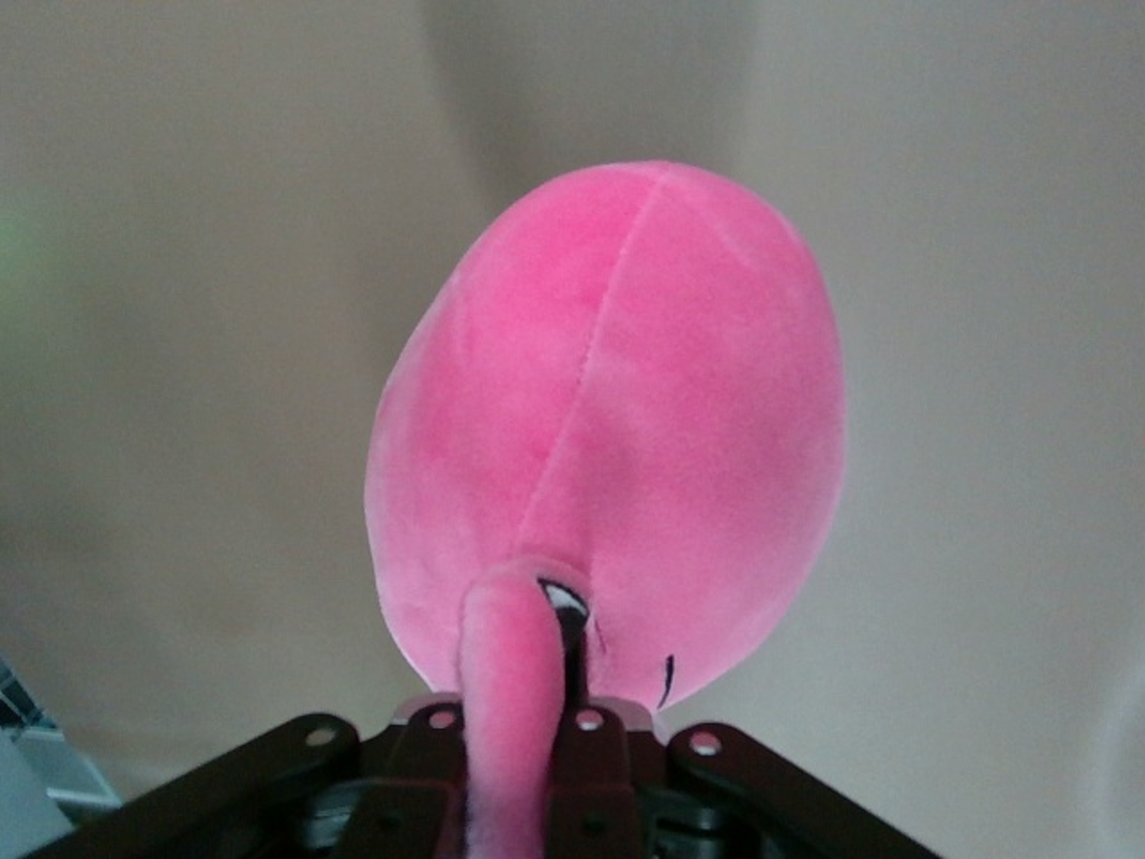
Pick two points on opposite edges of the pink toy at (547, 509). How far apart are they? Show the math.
True size ~ 15.1 cm
Edge pixels: (403, 649), (809, 256)
Size in the image = sqrt((809 - 403)**2 + (649 - 256)**2) = 565 px
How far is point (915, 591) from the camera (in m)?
0.47
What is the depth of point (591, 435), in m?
0.15
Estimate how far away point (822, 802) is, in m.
0.10
